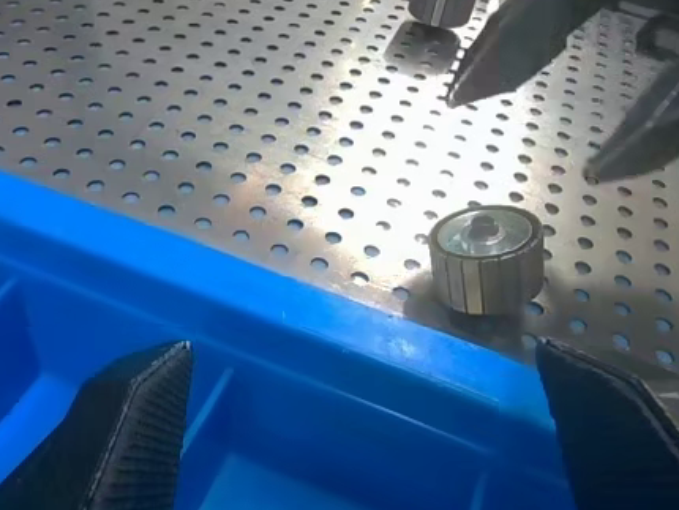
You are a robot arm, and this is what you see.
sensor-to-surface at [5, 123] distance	25.3 cm
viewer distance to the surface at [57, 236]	13.0 cm
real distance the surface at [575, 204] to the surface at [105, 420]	24.1 cm
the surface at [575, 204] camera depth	27.1 cm
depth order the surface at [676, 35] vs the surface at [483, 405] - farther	The surface at [676, 35]
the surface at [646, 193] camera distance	28.5 cm
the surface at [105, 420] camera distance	7.1 cm
